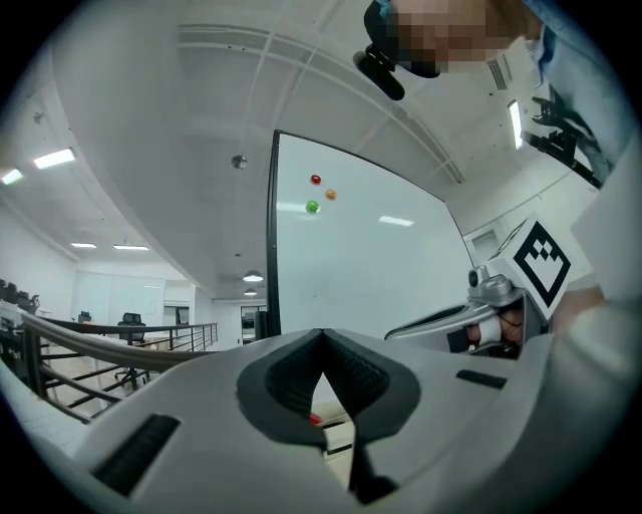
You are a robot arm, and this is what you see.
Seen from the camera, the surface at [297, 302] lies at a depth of 9.9 inches.
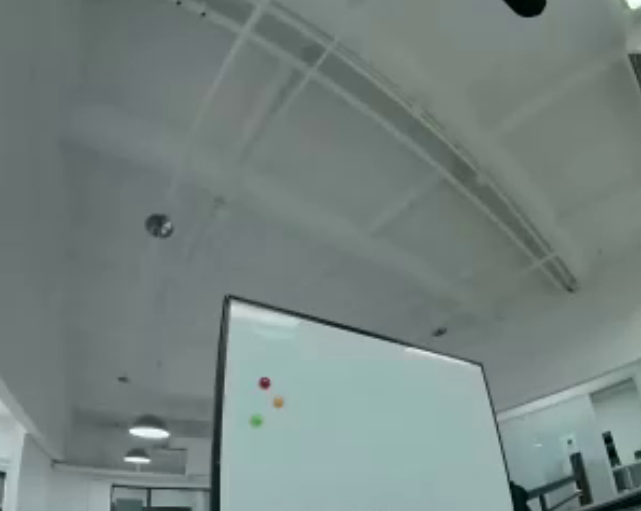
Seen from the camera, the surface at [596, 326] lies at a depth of 130.1 inches.
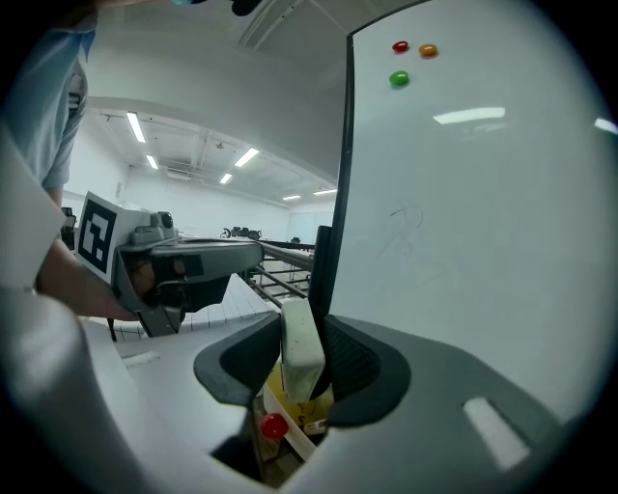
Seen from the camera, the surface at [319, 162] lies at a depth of 79.7 inches.
